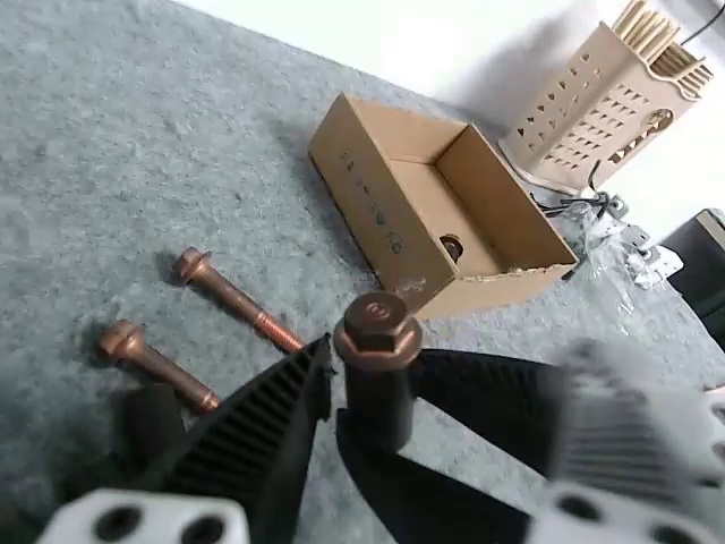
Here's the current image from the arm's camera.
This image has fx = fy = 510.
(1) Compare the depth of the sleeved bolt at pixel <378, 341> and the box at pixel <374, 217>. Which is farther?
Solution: box
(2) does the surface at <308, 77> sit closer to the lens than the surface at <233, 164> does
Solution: no
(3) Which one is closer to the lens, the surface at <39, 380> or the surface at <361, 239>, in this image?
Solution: surface at <39, 380>
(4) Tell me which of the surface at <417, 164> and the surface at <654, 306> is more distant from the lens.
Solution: surface at <654, 306>
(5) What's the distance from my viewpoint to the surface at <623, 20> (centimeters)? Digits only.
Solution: 53.9
